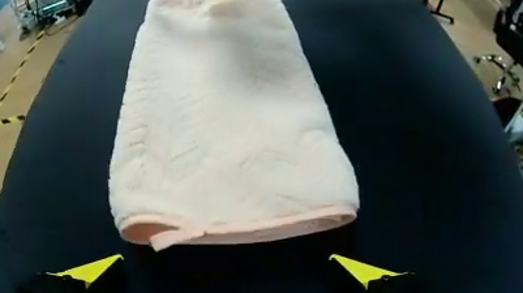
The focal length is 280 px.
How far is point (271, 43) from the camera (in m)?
0.287
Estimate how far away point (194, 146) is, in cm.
21.8
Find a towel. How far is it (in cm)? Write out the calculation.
Pixel: (232, 113)
Edges: (116, 130), (325, 103)
Size in the image = √((325 - 116)² + (130 - 103)²) = 211 px
Actual size ≈ 18.2 cm
Distance from the camera = focal length · actual size / size in the image = 280 · 18.2 / 211 = 24.2 cm
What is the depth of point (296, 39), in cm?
28.7
